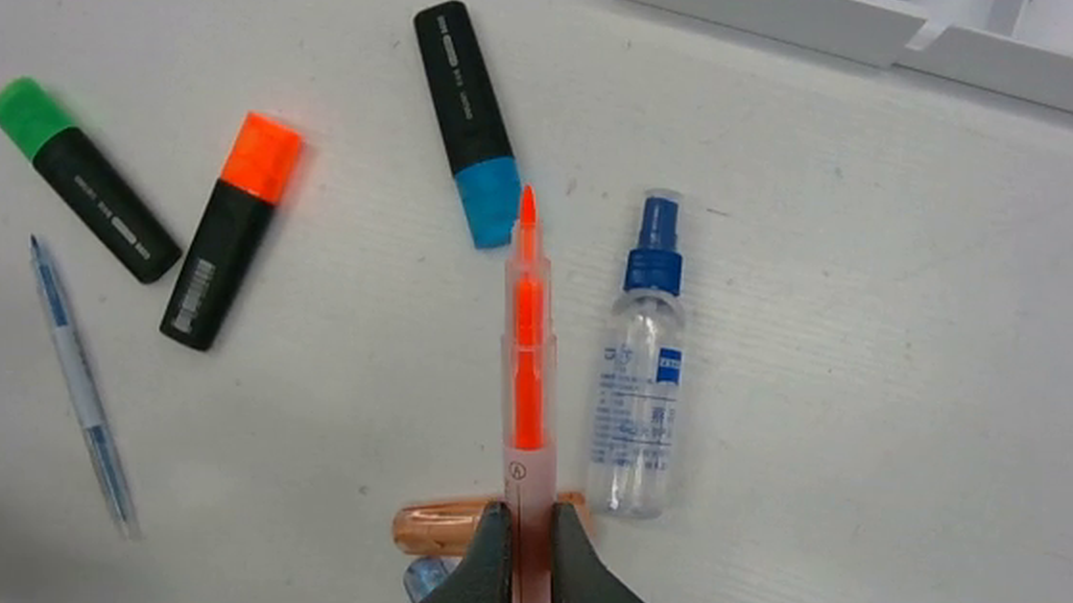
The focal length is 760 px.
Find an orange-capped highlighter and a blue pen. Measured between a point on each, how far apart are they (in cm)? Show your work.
Orange-capped highlighter: pixel (248, 191), depth ≈ 32.1 cm
Blue pen: pixel (81, 390), depth ≈ 33.9 cm
Difference across the image ≈ 11.9 cm
Depth difference = 33.9 - 32.1 = 1.8 cm
Distance = √(difference across the image² + depth difference²) = √(11.9² + 1.8²) = 12.0 cm
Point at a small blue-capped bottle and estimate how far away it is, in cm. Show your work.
Position in the image: (640, 367)
Edges: (625, 516), (656, 191)
Apparent size = √((656 - 625)² + (516 - 191)²) = 326 px
True size ≈ 13.1 cm
Depth = focal length · true size / apparent size = 760 · 13.1 / 326 = 30.5 cm
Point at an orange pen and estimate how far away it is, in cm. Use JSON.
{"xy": [530, 459], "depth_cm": 13.6}
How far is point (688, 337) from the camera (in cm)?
32.0
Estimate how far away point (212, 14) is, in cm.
33.8
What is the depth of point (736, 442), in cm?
31.9
